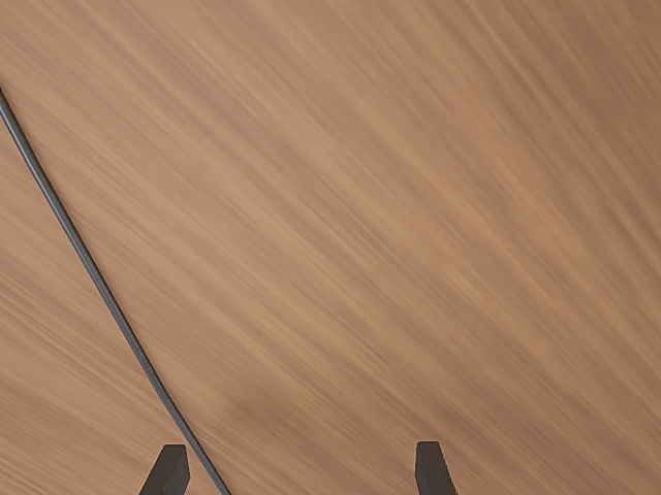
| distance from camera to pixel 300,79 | 10 centimetres |
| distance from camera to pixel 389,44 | 10 centimetres |
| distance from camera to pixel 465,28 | 10 centimetres |
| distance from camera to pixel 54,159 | 11 centimetres |
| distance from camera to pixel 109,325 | 13 centimetres |
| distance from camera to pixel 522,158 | 11 centimetres |
